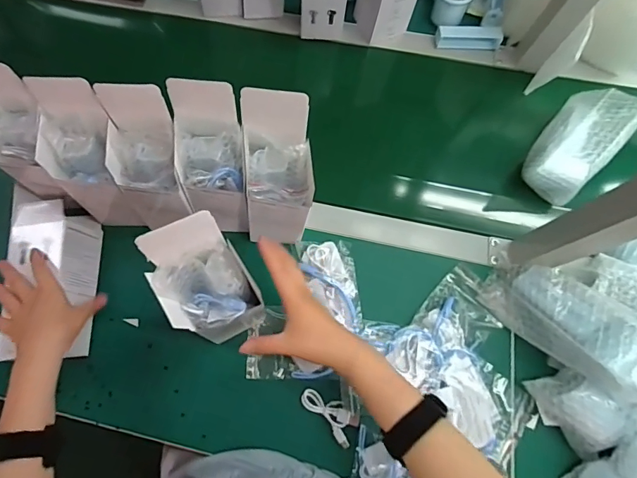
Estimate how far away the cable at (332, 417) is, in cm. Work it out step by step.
Endpoints: (301, 394), (349, 446)
Real size ≈ 8.6 cm
Size in the image = √((349 − 301)² + (446 − 394)²) = 71 px
Focal length ≈ 420 px
Distance = focal length × real size ÷ size in the image = 420 × 8.6 ÷ 71 = 50.9 cm
